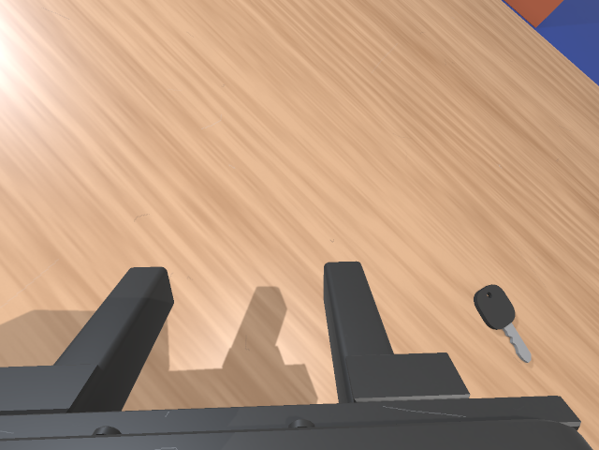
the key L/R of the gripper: Right.
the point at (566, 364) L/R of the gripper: Right.
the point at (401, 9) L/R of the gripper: Right.
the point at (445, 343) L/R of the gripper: Right.
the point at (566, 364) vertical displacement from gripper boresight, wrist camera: 112 millimeters down.
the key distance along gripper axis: 70 millimeters.
